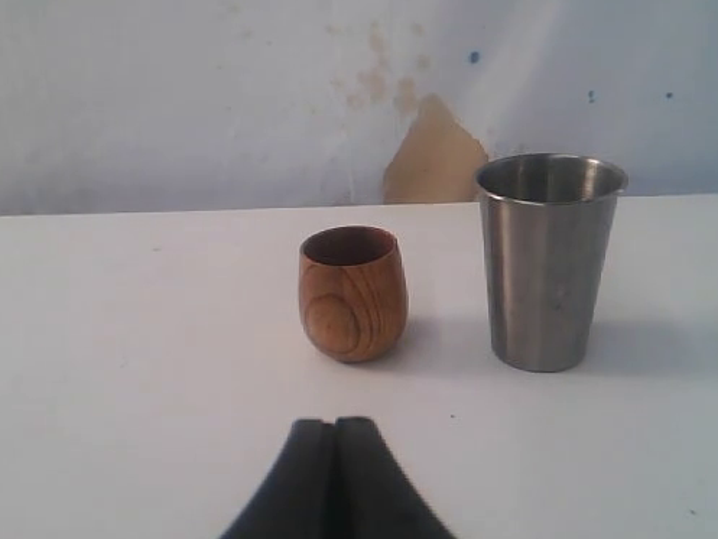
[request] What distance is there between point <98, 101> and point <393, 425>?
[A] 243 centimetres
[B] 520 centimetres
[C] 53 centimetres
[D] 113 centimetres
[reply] C
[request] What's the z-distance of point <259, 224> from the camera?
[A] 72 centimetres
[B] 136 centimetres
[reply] A
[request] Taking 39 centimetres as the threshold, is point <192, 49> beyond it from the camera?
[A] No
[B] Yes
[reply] B
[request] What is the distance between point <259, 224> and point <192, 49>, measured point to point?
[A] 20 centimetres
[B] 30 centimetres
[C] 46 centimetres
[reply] A
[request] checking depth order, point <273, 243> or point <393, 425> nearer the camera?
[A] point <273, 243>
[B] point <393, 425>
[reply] B
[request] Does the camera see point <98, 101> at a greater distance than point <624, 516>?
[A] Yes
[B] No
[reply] A
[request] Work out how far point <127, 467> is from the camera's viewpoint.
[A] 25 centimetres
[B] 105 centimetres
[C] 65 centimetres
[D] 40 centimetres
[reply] D
